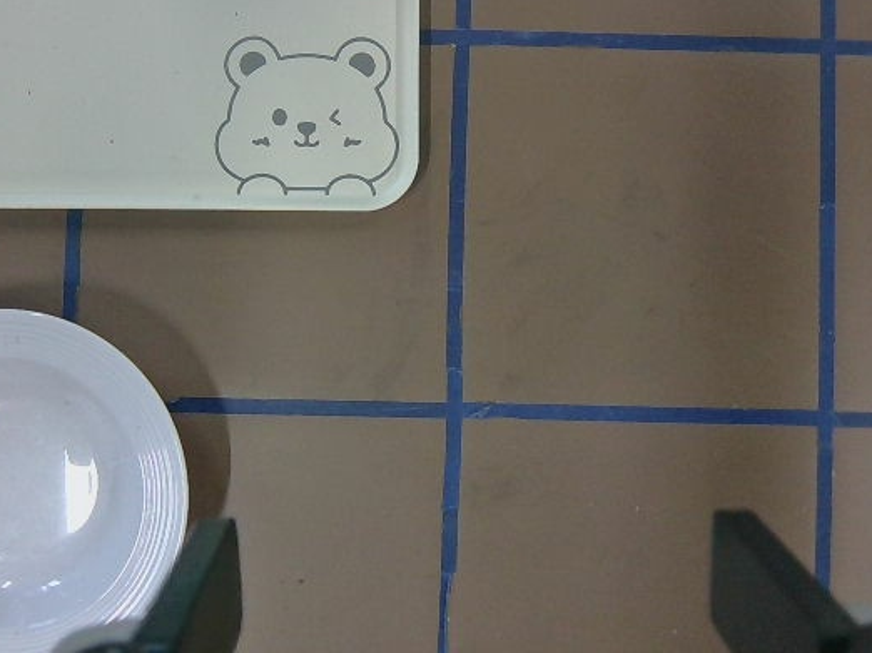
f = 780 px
Suppose the photo fades out column by column, beginning on the left. Is the tray at pixel (117, 27) gone before the middle of the picture?
=> Yes
Sliding the white round plate at pixel (32, 473) straight sideways out of the frame, which way is the longer trip, left or right?
=> Right
